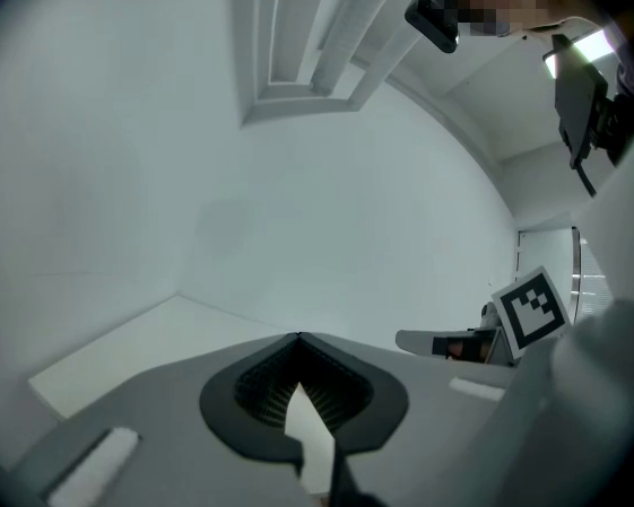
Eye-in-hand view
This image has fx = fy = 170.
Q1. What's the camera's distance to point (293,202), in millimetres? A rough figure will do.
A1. 719 millimeters.

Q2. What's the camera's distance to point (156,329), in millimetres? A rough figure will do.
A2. 323 millimeters.

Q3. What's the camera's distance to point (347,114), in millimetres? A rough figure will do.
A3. 821 millimeters.

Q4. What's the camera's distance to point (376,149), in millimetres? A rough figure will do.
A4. 866 millimeters.

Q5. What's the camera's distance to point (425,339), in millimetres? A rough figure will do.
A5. 189 millimeters.

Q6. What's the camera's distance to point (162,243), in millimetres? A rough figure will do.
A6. 401 millimeters.

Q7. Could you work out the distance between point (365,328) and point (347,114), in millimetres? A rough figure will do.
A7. 1179 millimeters.

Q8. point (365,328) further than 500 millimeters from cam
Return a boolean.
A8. True

